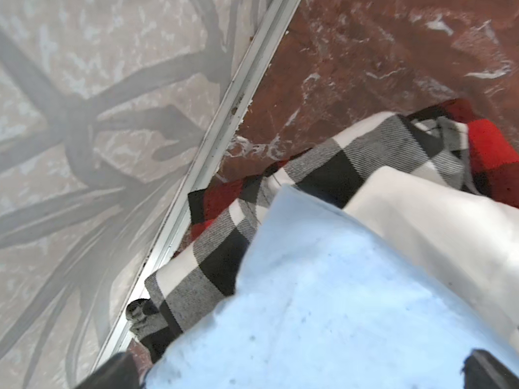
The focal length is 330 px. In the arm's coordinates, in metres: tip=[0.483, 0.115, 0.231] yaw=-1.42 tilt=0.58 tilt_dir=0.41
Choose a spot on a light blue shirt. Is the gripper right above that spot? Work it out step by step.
Light blue shirt: at (316, 322)
Spot straight below the gripper: (318, 317)
Error right in the picture ~ -0.001 m
Error up in the picture ~ -0.003 m
Picture right, in the arm's axes = (cos(yaw), sin(yaw)) = (cos(-1.42), sin(-1.42)) = (0.150, -0.989)
Picture up, in the arm's axes = (-sin(yaw), cos(yaw)) = (0.989, 0.150)
Move = error right * picture right + error up * picture up = -0.001 * (0.150, -0.989) + (-0.003) * (0.989, 0.150) = (-0.003, 0.001) m
New position = tip + move = (0.483, 0.115) + (-0.003, 0.001) = (0.480, 0.116) m
Length of the move = sqrt((-0.003)**2 + 0.001**2) = 0.003 m
Lined up (within 0.02 m)? 0.003 < 0.02, so yes
